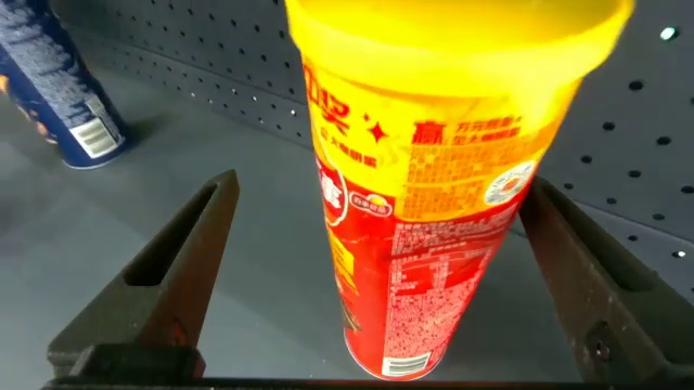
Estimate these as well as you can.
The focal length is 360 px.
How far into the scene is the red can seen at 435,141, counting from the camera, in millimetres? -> 69mm.
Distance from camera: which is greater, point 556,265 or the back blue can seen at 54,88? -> Farther: the back blue can seen at 54,88
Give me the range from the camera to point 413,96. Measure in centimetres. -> Close to 6.2cm.
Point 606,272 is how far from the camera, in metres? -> The depth is 0.080m.
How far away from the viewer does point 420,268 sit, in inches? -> It's about 4.3in away.
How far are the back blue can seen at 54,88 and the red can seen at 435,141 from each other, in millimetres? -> They're about 333mm apart.
